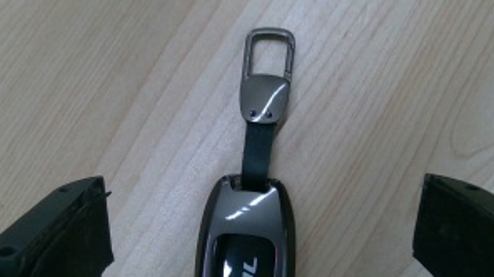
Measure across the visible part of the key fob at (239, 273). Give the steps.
Real span ≈ 4.0 cm
Endpoints: (196, 273), (292, 273)
Span in the image = 292 - 196 = 96 px
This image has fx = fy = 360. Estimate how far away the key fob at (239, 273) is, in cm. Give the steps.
Depth = focal length * real span / span in the image = 360 * 4.0 / 96 = 15.0 cm
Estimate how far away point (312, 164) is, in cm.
15.8
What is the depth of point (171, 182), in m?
0.168
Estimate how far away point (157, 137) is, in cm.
16.9
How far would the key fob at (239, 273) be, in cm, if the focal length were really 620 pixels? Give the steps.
Depth = focal length * real span / span in the image = 620 * 4.0 / 96 = 25.8 cm
